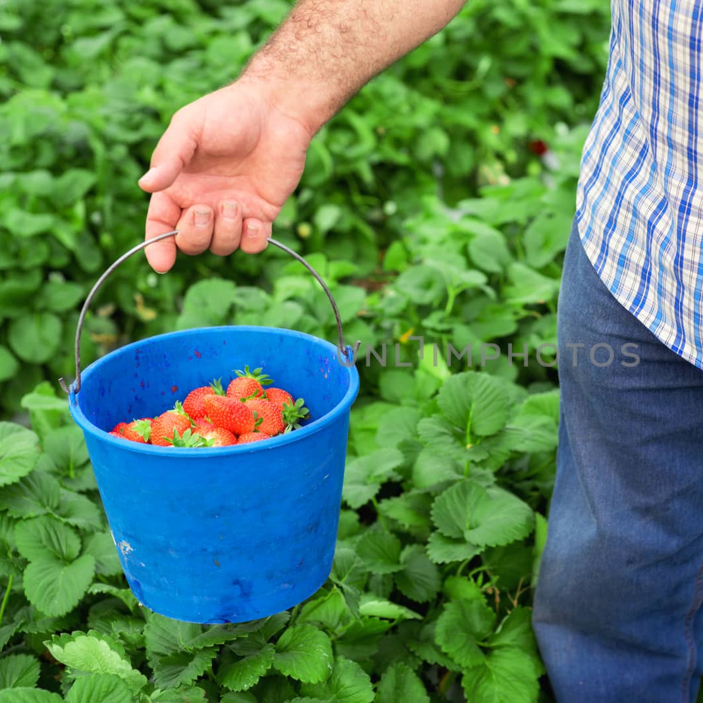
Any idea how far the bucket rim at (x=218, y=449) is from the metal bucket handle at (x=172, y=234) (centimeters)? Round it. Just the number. 21
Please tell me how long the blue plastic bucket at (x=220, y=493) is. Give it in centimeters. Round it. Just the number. 32
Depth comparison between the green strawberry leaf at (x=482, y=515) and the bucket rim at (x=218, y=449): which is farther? green strawberry leaf
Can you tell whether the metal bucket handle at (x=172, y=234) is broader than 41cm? No.
